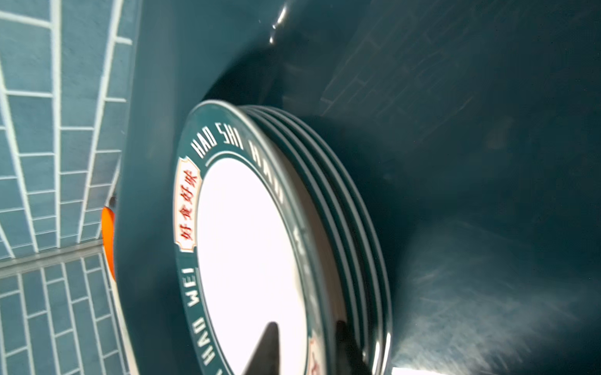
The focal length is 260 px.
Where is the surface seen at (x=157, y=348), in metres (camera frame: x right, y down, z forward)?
(-0.129, 0.135, 0.236)

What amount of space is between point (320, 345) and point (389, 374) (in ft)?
0.242

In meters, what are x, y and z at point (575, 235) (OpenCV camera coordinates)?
(0.084, 0.014, 0.080)

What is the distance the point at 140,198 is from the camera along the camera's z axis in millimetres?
209

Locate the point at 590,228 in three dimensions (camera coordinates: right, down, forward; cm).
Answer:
(8.6, 1.1, 7.7)

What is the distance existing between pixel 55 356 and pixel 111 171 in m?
0.528

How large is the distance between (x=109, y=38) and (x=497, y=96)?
0.333 metres

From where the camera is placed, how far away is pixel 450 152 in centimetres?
10.1

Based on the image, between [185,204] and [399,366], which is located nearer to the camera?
[399,366]

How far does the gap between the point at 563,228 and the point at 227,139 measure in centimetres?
13.8

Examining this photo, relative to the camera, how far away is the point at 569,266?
0.267ft

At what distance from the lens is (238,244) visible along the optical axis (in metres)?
0.171

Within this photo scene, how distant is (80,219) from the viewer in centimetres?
61.7

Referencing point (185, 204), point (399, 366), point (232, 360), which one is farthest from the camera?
point (185, 204)

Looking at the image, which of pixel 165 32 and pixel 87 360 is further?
pixel 87 360

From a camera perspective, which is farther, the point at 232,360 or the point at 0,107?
the point at 0,107

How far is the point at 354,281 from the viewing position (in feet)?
0.302

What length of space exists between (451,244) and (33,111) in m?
0.433

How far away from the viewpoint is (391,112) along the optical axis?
115 millimetres

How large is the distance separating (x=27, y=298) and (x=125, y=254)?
71.2cm

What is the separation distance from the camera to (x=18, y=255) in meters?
0.653

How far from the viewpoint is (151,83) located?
0.489 feet

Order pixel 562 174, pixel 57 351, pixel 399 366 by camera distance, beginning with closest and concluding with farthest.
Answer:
1. pixel 562 174
2. pixel 399 366
3. pixel 57 351
